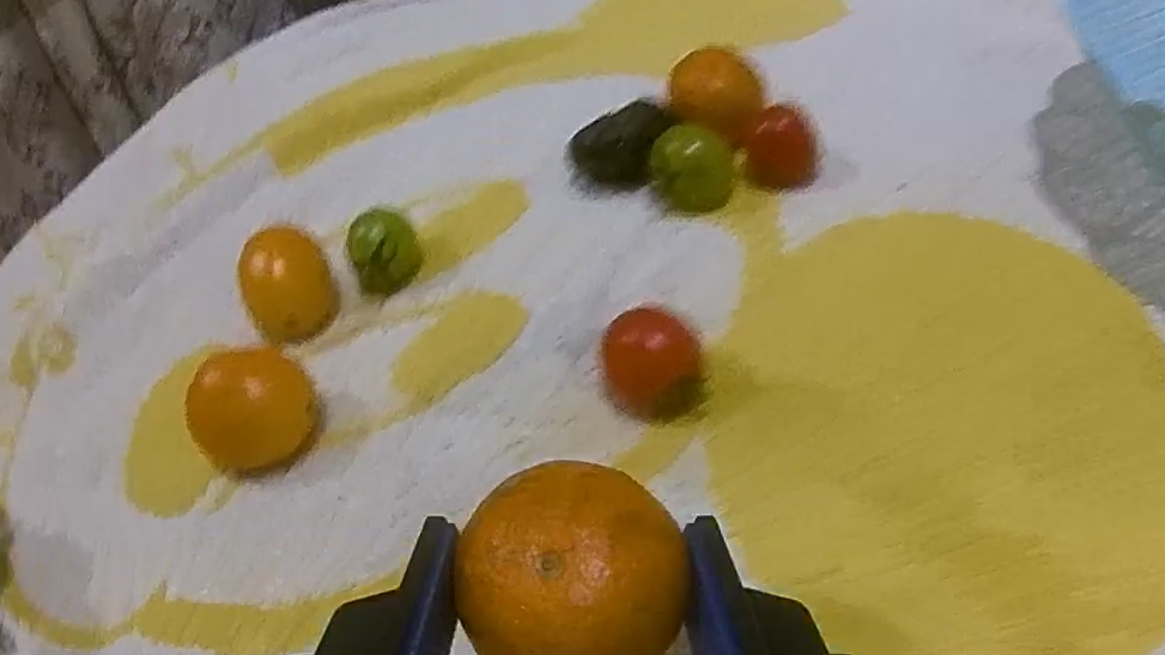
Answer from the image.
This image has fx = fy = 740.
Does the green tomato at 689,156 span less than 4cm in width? yes
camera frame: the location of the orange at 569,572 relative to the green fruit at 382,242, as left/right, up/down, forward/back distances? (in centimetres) right: 6.2cm, down: 6.9cm, back: 14.1cm
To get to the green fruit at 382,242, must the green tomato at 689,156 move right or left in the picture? left
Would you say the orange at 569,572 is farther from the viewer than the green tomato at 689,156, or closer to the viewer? closer
